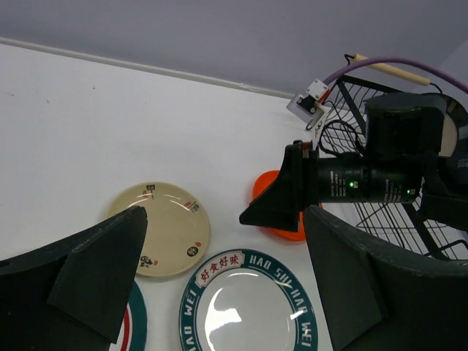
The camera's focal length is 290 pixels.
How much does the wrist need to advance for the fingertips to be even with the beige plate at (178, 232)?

5.1 in

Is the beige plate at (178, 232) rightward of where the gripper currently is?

No

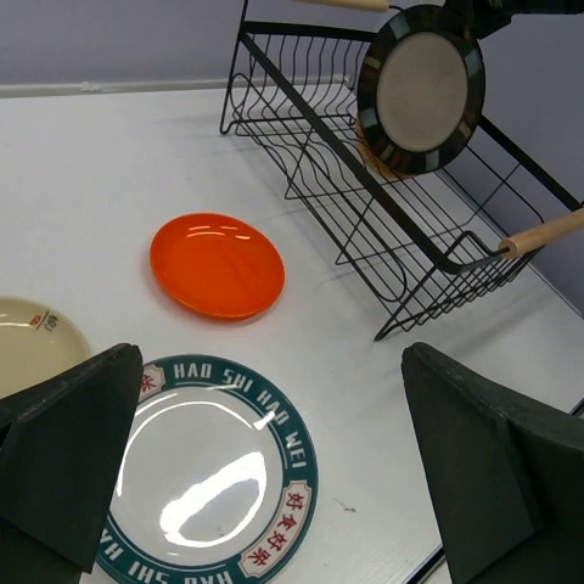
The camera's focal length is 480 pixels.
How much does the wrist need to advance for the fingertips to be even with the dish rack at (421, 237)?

9.8 in

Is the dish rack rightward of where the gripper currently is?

Yes

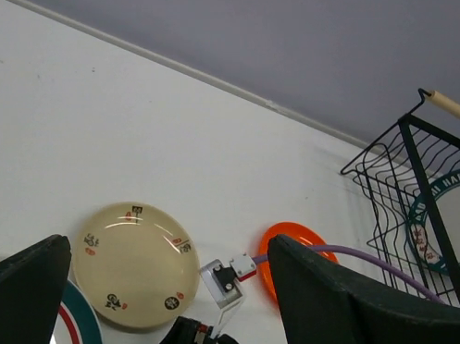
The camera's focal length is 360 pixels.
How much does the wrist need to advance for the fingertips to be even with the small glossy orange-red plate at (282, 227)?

9.0 in

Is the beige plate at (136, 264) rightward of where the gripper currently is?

No

